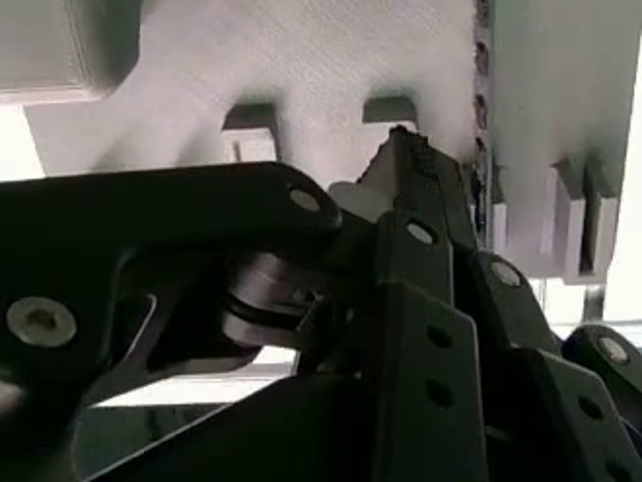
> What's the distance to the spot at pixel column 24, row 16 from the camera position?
107 mm
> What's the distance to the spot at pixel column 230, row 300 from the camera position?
113 mm
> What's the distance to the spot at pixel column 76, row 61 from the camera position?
110 mm
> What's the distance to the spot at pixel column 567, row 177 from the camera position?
258 mm
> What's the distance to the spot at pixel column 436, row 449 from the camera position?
77 mm
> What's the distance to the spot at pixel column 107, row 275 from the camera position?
87 mm
